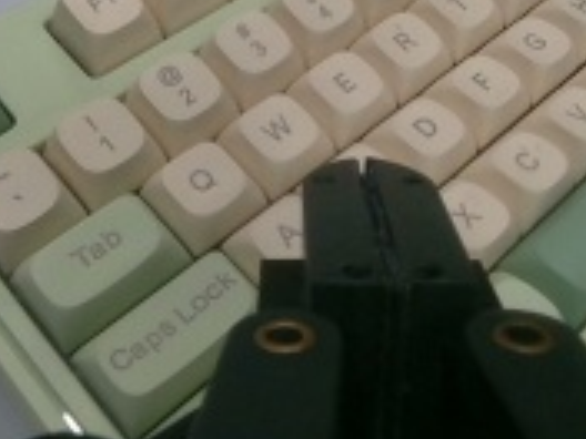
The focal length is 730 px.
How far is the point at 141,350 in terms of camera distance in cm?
12.0

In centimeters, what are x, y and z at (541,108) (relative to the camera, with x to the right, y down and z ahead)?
(5.4, -2.4, 15.6)

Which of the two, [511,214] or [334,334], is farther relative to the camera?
[511,214]

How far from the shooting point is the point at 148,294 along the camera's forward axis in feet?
0.426

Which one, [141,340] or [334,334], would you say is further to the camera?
[141,340]

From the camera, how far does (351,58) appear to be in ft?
0.507

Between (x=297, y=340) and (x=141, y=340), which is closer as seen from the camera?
(x=297, y=340)

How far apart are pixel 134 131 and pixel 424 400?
83 mm

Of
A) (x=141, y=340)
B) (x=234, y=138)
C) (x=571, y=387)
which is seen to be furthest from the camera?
(x=234, y=138)

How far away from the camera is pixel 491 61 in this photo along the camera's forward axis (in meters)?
0.158

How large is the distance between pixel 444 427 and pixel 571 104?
0.328 feet

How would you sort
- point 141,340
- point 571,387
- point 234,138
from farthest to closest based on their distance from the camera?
point 234,138, point 141,340, point 571,387

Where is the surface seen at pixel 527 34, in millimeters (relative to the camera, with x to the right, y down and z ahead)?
(53, -42, 163)

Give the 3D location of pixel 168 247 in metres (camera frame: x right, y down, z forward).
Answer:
(-0.022, 0.005, 0.131)

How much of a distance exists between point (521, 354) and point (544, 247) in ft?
0.249

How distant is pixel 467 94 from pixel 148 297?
0.256ft

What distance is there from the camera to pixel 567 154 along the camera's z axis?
5.86 inches

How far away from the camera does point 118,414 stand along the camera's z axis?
118mm

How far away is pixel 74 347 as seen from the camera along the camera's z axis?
12.6 centimetres

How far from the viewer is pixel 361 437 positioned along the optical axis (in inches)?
3.11

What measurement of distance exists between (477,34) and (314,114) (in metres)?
0.046

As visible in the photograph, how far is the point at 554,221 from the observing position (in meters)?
0.141
